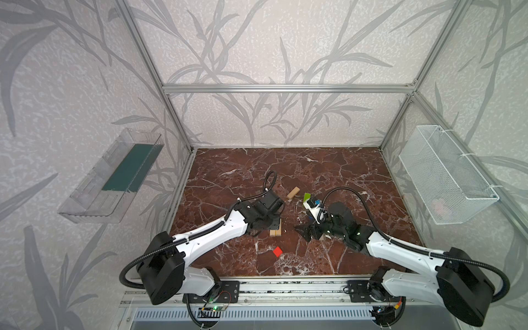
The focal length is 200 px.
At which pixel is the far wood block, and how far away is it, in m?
(294, 191), 1.028 m
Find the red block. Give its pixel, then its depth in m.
(277, 251), 0.847 m
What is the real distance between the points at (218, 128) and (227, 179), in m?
0.314
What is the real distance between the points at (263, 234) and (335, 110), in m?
0.736
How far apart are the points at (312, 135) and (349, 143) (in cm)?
25.4
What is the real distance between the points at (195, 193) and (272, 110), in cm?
59.5
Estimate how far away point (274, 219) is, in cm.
73.8
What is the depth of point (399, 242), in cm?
53.4
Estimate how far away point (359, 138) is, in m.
1.243
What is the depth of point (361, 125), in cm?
117.5
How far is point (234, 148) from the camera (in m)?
1.240
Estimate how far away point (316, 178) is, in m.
1.099
